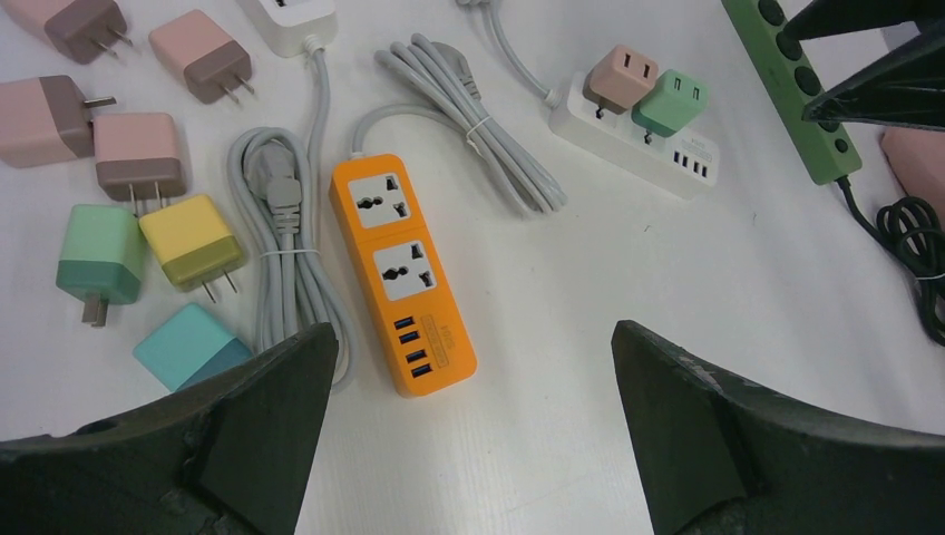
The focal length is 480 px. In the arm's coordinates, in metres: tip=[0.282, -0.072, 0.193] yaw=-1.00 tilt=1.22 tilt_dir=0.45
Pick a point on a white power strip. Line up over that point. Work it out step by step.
White power strip: pixel (674, 162)
Spot straight below the gripper: (392, 378)
Gap right in the picture: about 0.237 m
Gap up in the picture: about 0.194 m
Picture right, in the arm's axes = (cos(yaw), sin(yaw)) = (cos(-1.00), sin(-1.00)) = (0.540, -0.841)
Picture up, in the arm's axes = (-sin(yaw), cos(yaw)) = (0.841, 0.540)
Move = gap right * picture right + gap up * picture up = 0.237 * (0.540, -0.841) + 0.194 * (0.841, 0.540) = (0.291, -0.095) m
Target = tip + move = (0.282, -0.072) + (0.291, -0.095) = (0.573, -0.167) m
Length of the move = sqrt(0.291^2 + (-0.095)^2) = 0.306 m
Already lined up (within 0.02 m)? 0.306 >= 0.02, so no
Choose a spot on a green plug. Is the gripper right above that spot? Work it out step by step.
Green plug: pixel (674, 103)
Spot straight below the gripper: (392, 378)
Gap right in the picture: about 0.203 m
Gap up in the picture: about 0.214 m
Picture right, in the arm's axes = (cos(yaw), sin(yaw)) = (cos(-1.00), sin(-1.00)) = (0.540, -0.841)
Picture up, in the arm's axes = (-sin(yaw), cos(yaw)) = (0.841, 0.540)
Move = gap right * picture right + gap up * picture up = 0.203 * (0.540, -0.841) + 0.214 * (0.841, 0.540) = (0.290, -0.055) m
Target = tip + move = (0.282, -0.072) + (0.290, -0.055) = (0.572, -0.127) m
Length of the move = sqrt(0.290^2 + (-0.055)^2) = 0.295 m
Lined up (within 0.02 m)? 0.295 >= 0.02, so no
